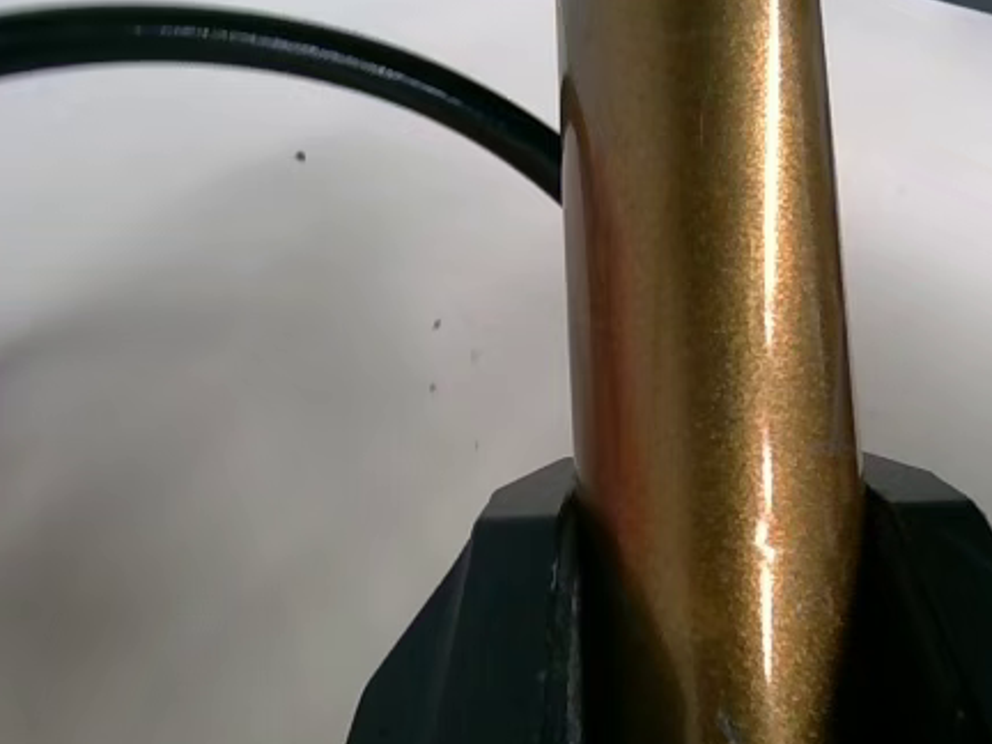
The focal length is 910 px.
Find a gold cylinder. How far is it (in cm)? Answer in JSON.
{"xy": [713, 386], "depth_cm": 7.2}
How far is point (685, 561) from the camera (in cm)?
6.9
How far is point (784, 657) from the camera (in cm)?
6.7
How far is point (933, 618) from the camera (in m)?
0.061
